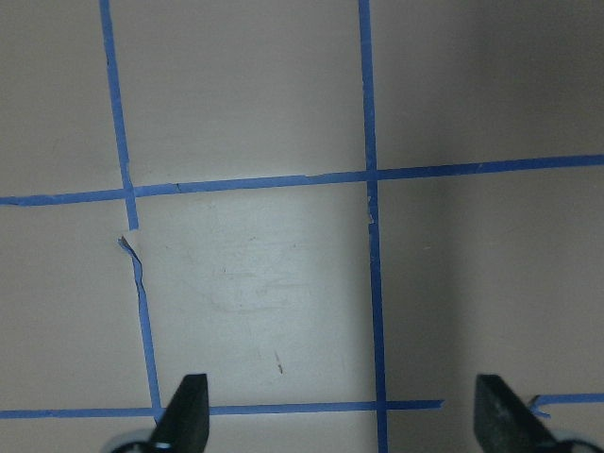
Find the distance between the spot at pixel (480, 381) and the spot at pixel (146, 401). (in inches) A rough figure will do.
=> 17 inches
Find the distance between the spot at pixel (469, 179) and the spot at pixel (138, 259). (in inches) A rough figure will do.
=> 13 inches
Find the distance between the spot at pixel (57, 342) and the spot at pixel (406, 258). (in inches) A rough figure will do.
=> 15 inches
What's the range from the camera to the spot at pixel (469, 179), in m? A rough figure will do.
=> 0.42 meters
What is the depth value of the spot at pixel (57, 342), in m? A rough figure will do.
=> 0.47 meters
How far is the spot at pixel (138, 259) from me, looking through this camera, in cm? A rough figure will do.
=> 45 centimeters
